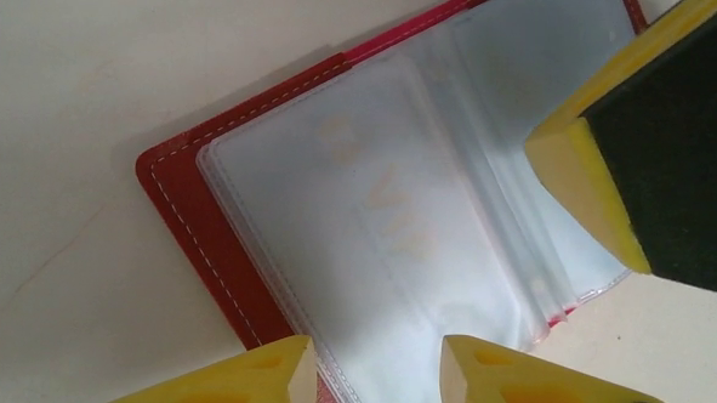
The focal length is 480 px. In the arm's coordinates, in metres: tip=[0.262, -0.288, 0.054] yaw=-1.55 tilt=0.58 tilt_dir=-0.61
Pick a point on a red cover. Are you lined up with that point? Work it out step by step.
Red cover: at (166, 169)
Where the gripper would land: (328, 314)
Offset right in the picture ≈ -0.039 m
Offset up in the picture ≈ 0.039 m
Picture right, in the arm's axes = (cos(yaw), sin(yaw)) = (cos(-1.55), sin(-1.55)) = (0.021, -1.000)
Picture up, in the arm's axes = (-sin(yaw), cos(yaw)) = (1.000, 0.021)
Move = offset right * picture right + offset up * picture up = -0.039 * (0.021, -1.000) + 0.039 * (1.000, 0.021) = (0.038, 0.040) m
Goal = tip + move = (0.262, -0.288) + (0.038, 0.040) = (0.300, -0.248) m
Distance to move = sqrt(0.038^2 + 0.040^2) = 0.055 m
Lined up (within 0.02 m)? 0.055 >= 0.02, so no
